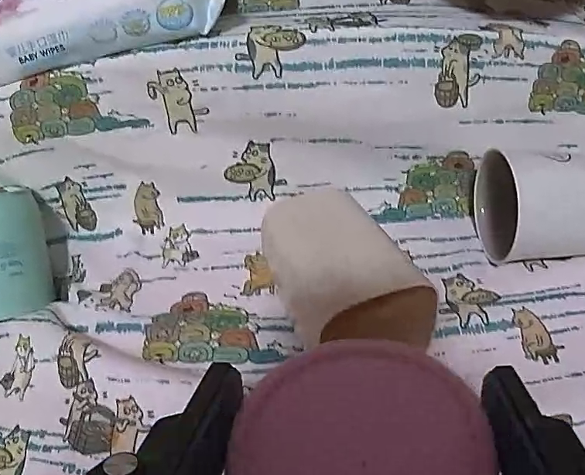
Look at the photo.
Operator: distance from camera to the purple cup located at [364, 468] (mm)? Write 'skip' for anything that's not in the picture.
Robot: 85 millimetres
Operator: Point to the cat-print table, then give the depth in mm. Write 'skip' for anything that's not in the picture.
Robot: [329, 120], 330 millimetres
